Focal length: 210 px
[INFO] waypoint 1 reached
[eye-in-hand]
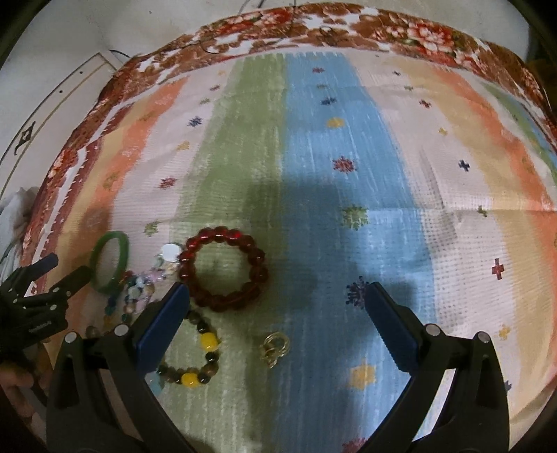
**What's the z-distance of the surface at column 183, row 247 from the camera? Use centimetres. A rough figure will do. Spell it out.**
Eighteen centimetres.

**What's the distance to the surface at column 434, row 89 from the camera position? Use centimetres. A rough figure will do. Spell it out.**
Twenty-four centimetres.

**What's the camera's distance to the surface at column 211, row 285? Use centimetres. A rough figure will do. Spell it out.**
Sixteen centimetres.

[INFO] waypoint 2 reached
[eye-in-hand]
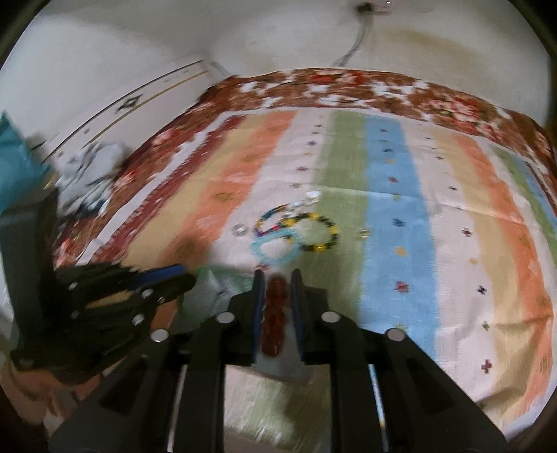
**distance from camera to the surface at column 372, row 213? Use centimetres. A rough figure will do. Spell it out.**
Thirty-three centimetres.

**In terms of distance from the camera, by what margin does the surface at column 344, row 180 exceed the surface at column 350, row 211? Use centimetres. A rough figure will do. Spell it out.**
Five centimetres.

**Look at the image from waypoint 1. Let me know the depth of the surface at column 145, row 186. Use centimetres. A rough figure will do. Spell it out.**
Twenty-three centimetres.

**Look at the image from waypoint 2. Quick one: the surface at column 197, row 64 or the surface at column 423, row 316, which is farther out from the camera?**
The surface at column 197, row 64.

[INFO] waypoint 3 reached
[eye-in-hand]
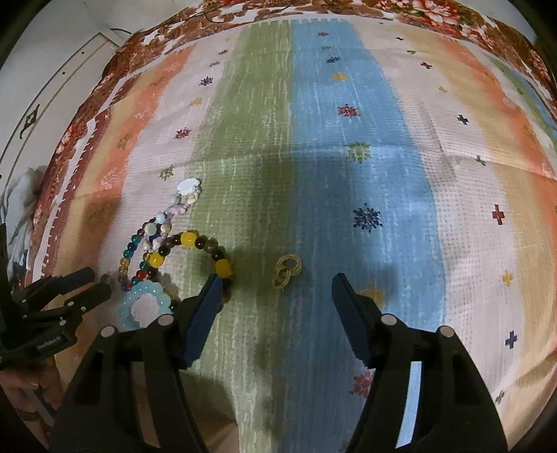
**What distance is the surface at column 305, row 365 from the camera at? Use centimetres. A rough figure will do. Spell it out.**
Twelve centimetres.

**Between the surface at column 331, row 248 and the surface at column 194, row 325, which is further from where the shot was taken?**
The surface at column 331, row 248.

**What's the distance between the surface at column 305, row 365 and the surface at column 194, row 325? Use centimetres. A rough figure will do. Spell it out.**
Nine centimetres.

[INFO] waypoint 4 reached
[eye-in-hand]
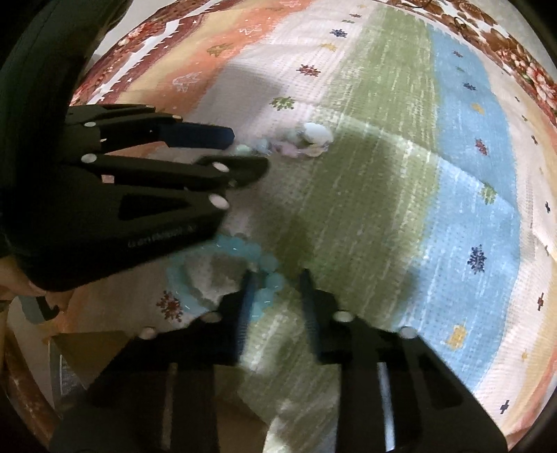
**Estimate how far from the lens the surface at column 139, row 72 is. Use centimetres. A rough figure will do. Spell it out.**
Twenty-three centimetres.

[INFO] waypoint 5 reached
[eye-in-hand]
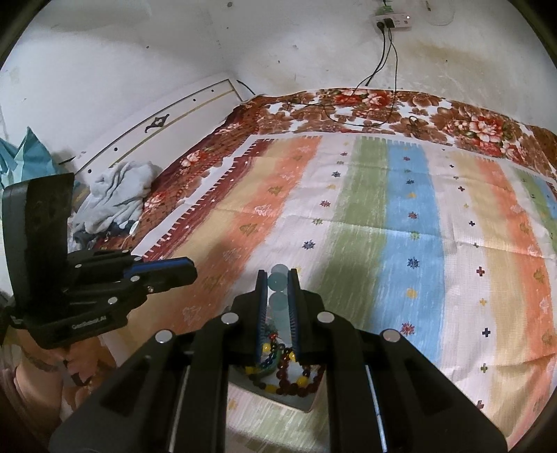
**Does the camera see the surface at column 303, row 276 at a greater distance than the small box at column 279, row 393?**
Yes.

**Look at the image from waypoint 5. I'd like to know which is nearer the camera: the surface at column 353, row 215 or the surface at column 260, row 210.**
The surface at column 353, row 215.

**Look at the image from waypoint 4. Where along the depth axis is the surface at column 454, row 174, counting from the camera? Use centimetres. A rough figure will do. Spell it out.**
Twelve centimetres.

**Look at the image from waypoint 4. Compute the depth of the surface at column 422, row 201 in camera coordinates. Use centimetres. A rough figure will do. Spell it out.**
Twelve centimetres.

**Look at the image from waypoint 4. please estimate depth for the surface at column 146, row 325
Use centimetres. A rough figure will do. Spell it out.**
Twelve centimetres.

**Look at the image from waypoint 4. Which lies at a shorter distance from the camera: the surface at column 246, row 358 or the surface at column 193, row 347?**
The surface at column 193, row 347.

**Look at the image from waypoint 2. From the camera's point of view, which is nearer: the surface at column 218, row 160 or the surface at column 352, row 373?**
The surface at column 352, row 373.

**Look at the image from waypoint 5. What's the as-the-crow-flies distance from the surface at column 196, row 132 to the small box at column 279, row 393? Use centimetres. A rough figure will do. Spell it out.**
One hundred nine centimetres.

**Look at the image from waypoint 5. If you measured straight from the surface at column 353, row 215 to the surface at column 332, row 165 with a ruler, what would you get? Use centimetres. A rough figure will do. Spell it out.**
Twenty centimetres.

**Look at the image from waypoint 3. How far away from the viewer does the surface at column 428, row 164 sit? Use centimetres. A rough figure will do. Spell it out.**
Fifteen centimetres.

